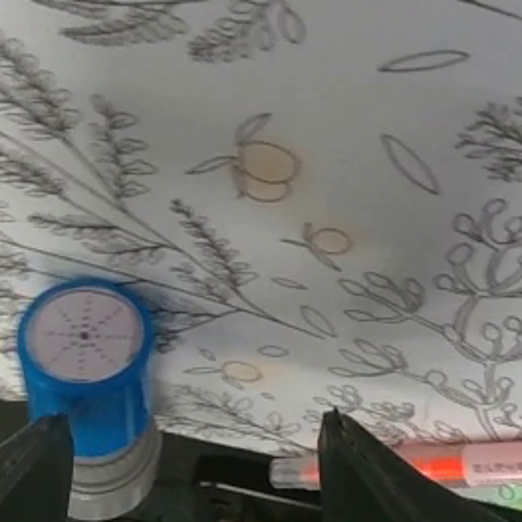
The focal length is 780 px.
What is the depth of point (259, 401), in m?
0.19
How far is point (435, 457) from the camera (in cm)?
18.8
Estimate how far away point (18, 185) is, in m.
0.14
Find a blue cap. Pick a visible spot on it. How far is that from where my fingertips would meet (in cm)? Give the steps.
Where the fingertips would meet: pixel (194, 430), depth ≈ 14.9 cm
Blue cap: pixel (84, 340), depth ≈ 15.2 cm
Forward = object depth - fingertip depth = 15.2 - 14.9 = 0.3 cm
Right of the fingertips ≈ -2.1 cm
Down from the fingertips ≈ -1.7 cm
Distance = √(forward² + right² + down²) = √(0.3² + (-2.1)² + (-1.7)²) = 2.7 cm
